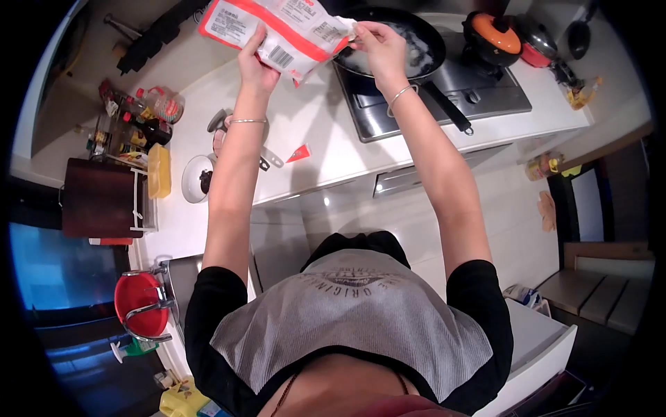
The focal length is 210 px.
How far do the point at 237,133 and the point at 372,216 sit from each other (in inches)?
46.46

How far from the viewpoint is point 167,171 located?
674 mm

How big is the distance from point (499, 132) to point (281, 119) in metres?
0.702

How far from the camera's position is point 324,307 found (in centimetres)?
22.9

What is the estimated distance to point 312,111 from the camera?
608 mm

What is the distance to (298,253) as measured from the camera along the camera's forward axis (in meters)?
1.334

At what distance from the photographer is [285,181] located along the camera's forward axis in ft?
1.957

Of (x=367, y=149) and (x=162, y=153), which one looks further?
(x=162, y=153)

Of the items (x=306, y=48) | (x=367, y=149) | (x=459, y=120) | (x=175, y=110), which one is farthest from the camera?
(x=175, y=110)

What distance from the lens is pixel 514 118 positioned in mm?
480

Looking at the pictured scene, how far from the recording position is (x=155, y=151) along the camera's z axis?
62.1cm

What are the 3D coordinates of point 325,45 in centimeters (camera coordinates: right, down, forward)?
(-1.6, -22.9, 25.4)

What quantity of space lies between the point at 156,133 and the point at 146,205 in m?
0.328

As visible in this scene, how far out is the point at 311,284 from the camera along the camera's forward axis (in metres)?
0.262

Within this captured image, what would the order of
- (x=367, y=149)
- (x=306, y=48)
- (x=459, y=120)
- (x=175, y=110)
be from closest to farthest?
(x=306, y=48), (x=459, y=120), (x=367, y=149), (x=175, y=110)

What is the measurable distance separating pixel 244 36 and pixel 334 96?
41.1cm

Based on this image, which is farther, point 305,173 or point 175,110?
point 175,110

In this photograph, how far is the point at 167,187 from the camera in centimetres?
66.4

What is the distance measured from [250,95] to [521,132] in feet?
2.623

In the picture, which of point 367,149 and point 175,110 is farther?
point 175,110

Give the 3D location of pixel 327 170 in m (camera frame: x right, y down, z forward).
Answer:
(-0.024, -0.084, 0.580)

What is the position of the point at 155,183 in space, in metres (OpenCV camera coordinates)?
(-0.698, -0.069, 0.604)

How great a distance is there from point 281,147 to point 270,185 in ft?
0.390
